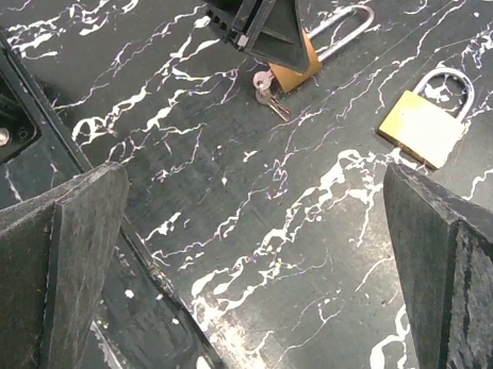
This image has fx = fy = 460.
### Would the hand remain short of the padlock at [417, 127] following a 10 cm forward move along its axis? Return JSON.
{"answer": true}

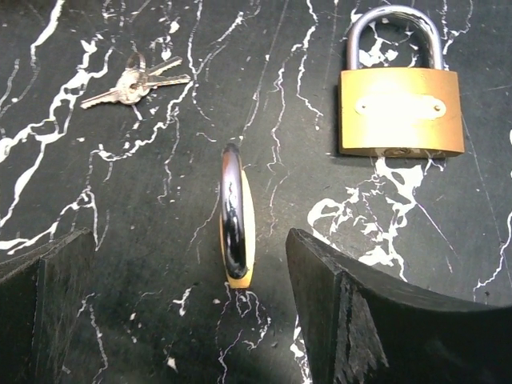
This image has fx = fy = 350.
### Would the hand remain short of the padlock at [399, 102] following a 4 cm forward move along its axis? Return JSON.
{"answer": true}

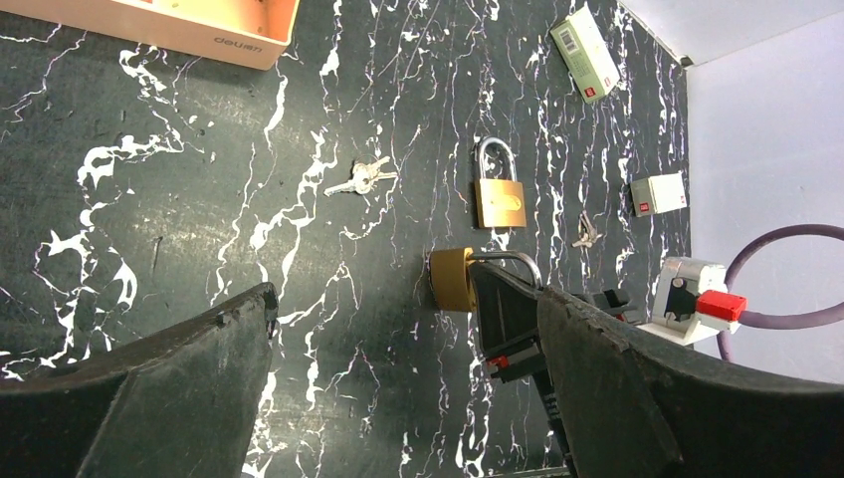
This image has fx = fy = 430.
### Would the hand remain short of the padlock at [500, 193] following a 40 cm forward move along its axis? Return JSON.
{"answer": false}

